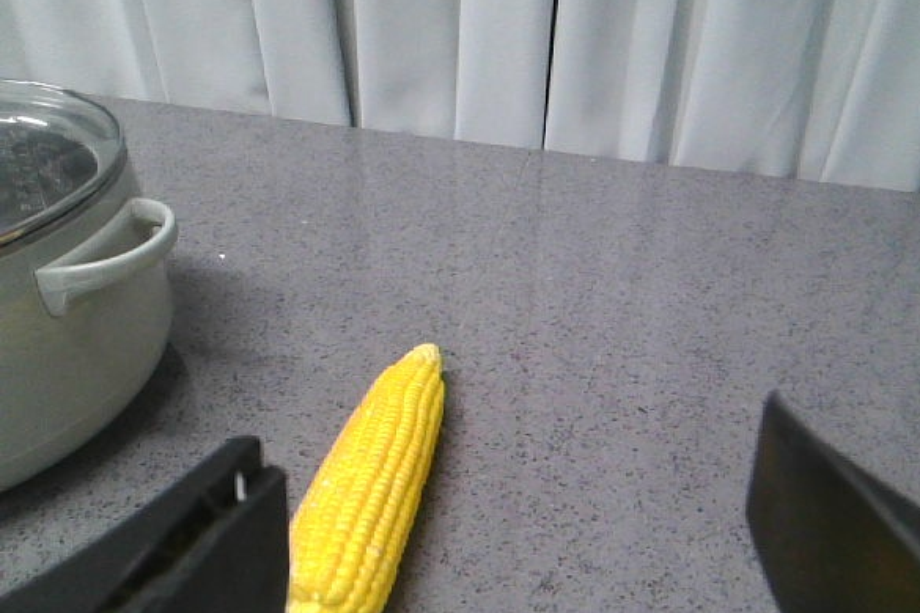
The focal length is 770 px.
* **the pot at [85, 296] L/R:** Left
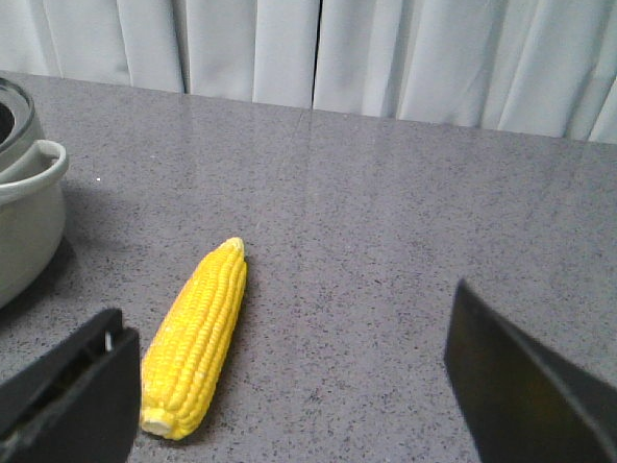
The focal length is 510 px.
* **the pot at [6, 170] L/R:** Left
